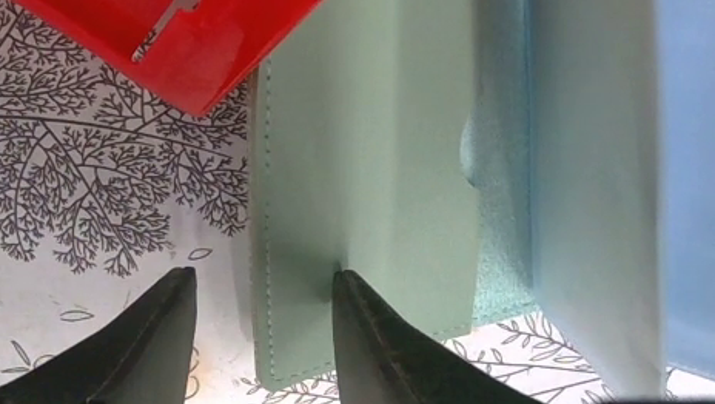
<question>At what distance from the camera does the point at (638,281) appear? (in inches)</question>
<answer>Around 6.1 in.</answer>
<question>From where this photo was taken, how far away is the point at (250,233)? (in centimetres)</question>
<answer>Around 15.8 cm.</answer>
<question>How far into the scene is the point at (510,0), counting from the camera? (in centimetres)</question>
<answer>Around 16.2 cm.</answer>
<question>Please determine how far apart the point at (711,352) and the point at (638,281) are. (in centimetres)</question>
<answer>Around 3.2 cm.</answer>
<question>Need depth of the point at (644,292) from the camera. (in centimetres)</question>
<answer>Around 15.4 cm.</answer>
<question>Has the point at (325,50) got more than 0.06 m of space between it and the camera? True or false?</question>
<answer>True.</answer>
